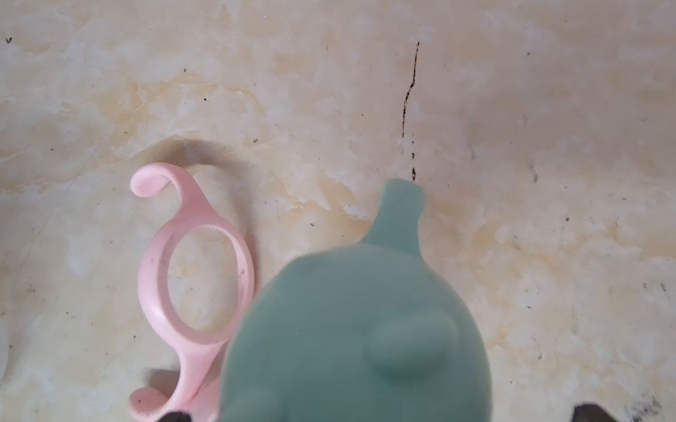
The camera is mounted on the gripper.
Query: Does the spot at <634, 83> lie farther from the camera than the spot at <577, 420>?
Result: Yes
Query: What's the camera depth reading for the spot at <225, 217>, in millimeters?
Result: 292 millimeters
Query: Report the depth value at the spot at <646, 51>. [millimeters]
Result: 294 millimeters
Query: What's the camera's distance to the spot at <7, 241>, in millimeters?
Result: 299 millimeters
Query: Determine whether the spot at <193, 253> is positioned at a distance of less than 600 millimeters from the camera.
Result: Yes
